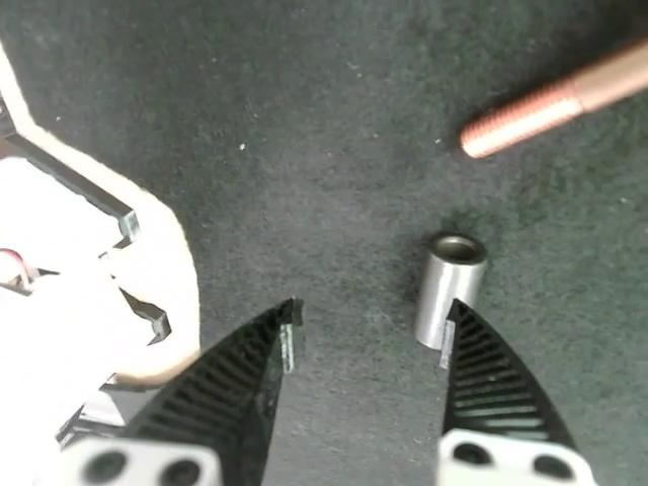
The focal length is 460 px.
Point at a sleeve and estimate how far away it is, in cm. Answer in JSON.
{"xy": [450, 290], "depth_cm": 13.6}
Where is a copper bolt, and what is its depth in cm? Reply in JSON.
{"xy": [551, 106], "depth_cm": 10.9}
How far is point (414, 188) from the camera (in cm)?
14.1
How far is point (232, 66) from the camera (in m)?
0.14
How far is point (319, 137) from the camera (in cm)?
14.2
